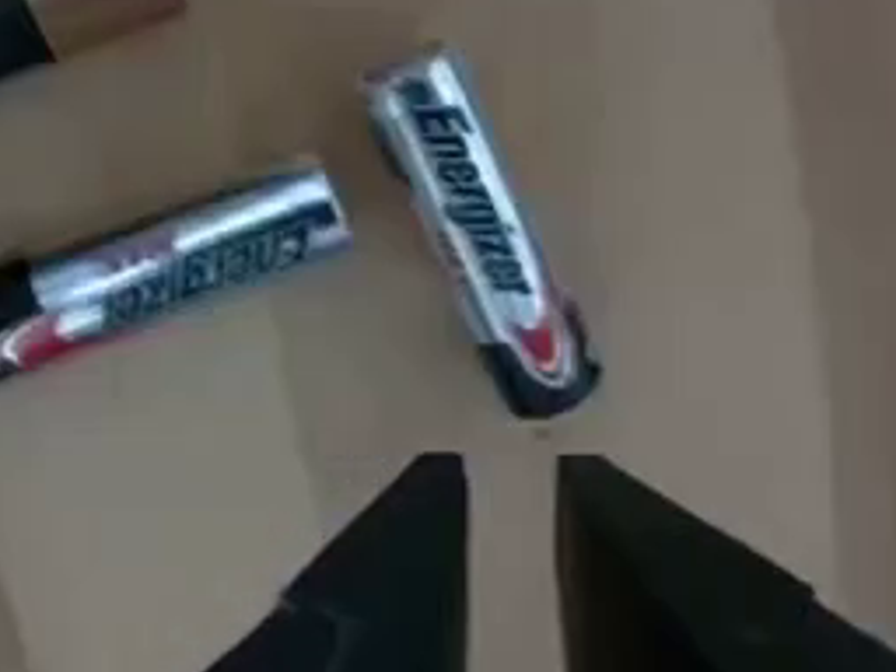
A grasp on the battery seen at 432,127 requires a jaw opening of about 1 cm.
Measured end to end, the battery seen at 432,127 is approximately 5 cm.
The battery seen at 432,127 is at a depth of 13 cm.
